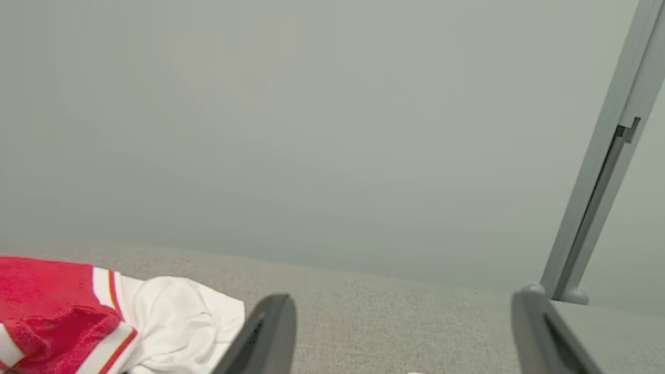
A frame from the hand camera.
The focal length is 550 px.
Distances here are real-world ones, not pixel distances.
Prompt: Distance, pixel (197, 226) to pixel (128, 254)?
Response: ~10.8 inches

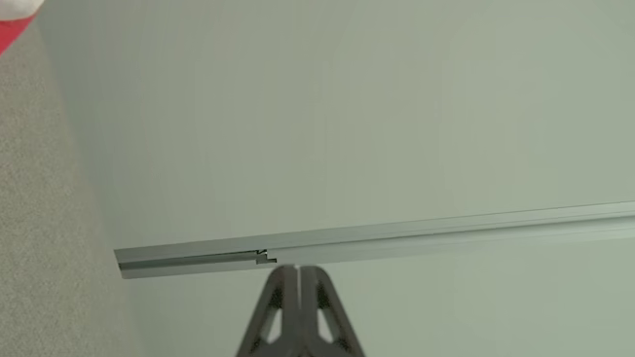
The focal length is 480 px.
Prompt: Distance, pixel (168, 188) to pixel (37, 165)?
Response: ~13.3 inches

